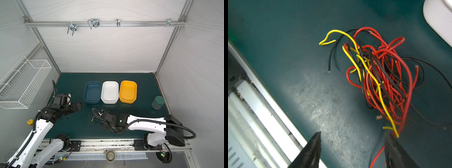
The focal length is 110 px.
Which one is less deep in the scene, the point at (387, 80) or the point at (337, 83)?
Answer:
the point at (387, 80)
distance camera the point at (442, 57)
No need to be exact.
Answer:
18 cm
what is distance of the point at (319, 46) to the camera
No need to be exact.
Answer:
21 cm
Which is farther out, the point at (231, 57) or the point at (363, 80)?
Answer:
the point at (231, 57)
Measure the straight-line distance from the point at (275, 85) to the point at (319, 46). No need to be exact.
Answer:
11 cm
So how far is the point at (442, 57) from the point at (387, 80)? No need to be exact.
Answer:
12 cm
